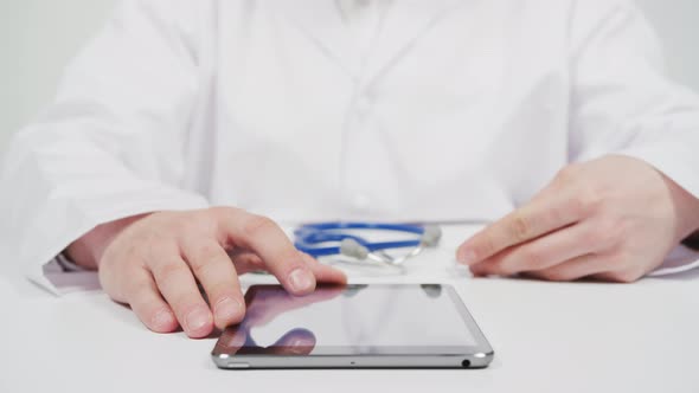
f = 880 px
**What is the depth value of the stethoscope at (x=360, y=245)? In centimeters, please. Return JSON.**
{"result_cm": 62.1}

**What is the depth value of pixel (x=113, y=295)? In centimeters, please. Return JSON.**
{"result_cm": 53.3}

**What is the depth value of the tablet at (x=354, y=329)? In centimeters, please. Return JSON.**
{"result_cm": 46.2}

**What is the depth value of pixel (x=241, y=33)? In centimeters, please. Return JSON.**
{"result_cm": 83.4}

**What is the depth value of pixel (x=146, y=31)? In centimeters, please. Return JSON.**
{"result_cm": 81.7}

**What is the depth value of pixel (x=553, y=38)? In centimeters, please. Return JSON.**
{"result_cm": 82.4}

